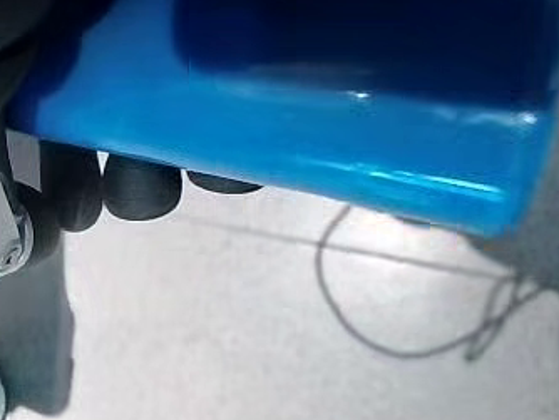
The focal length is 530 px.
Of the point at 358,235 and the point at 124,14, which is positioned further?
the point at 358,235

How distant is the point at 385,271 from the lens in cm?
42.6

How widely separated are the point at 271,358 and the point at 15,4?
407 millimetres

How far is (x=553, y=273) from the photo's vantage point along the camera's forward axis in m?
0.417

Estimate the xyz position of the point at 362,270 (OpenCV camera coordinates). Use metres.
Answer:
(0.060, 0.046, 0.427)

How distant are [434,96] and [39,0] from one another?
55 mm

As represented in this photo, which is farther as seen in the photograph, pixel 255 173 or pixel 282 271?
pixel 282 271

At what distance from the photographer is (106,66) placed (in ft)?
0.300

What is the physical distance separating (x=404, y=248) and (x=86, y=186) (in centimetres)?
33.3

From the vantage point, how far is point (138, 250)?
43.8cm

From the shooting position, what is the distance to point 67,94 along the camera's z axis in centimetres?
9.5

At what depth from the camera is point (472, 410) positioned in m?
0.429

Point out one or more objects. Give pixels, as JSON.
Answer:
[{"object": "blue handle", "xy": [323, 102]}]

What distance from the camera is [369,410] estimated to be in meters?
0.434

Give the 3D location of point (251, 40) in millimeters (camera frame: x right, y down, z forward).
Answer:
(-4, -26, 82)

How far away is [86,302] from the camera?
448 millimetres

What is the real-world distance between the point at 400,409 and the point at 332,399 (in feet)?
0.161
